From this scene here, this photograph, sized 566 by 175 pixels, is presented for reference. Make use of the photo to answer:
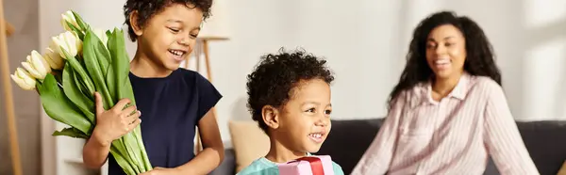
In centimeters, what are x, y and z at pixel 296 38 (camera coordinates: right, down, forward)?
(7, -27, 339)

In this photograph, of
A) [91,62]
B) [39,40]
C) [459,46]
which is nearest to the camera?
[91,62]

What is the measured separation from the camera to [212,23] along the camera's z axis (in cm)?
296

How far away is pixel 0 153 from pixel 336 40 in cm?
179

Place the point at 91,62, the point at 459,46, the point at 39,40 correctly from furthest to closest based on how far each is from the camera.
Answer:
the point at 39,40, the point at 459,46, the point at 91,62

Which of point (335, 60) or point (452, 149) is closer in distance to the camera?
point (452, 149)

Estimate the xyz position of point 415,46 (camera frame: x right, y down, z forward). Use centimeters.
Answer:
(50, -15, 235)

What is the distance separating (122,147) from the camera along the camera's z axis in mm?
1193

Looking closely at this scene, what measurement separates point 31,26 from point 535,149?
2.41 m

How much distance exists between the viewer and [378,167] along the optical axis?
2.37 meters

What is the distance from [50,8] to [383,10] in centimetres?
169

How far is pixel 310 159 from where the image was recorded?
1.12 m

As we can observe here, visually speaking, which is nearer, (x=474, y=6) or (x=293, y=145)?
(x=293, y=145)

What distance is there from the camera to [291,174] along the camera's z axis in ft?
3.64

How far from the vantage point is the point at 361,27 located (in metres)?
3.37

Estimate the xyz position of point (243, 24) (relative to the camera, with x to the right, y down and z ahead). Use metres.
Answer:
(-0.21, -0.34, 3.41)

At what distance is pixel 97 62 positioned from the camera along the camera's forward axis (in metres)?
1.16

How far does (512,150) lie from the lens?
7.07 feet

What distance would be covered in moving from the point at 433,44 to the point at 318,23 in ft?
3.92

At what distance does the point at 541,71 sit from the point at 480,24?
1.26ft

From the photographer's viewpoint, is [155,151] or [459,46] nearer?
[155,151]

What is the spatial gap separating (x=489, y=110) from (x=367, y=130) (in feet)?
2.74

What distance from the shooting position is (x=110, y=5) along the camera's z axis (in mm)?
3143
